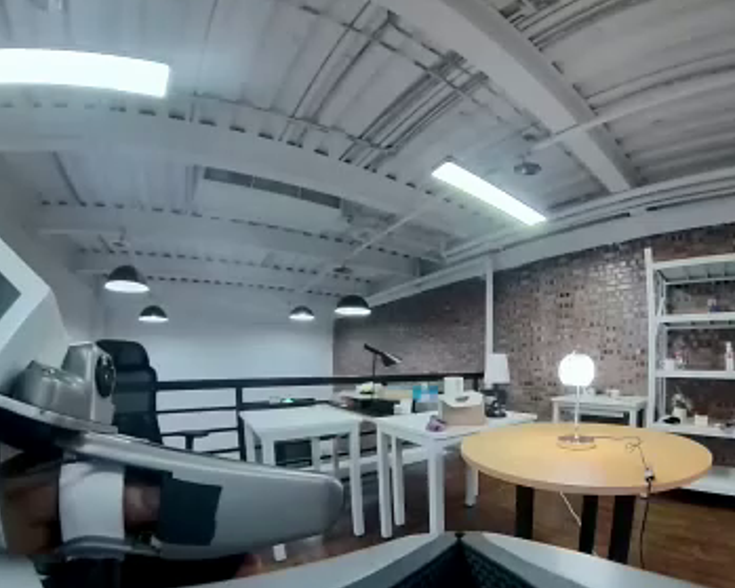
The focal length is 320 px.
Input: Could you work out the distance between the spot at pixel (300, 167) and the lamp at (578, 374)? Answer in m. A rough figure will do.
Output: ~2.8 meters
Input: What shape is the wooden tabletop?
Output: The wooden tabletop is round.
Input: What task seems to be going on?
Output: No clear task; the camera is just viewing the room.
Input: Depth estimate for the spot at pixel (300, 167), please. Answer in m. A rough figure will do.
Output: ~3.0 meters
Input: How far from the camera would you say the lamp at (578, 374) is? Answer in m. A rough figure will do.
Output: ~0.9 meters
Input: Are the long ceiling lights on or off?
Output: The long ceiling lights are on.
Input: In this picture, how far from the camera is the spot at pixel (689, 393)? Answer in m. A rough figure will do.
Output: ~1.7 meters
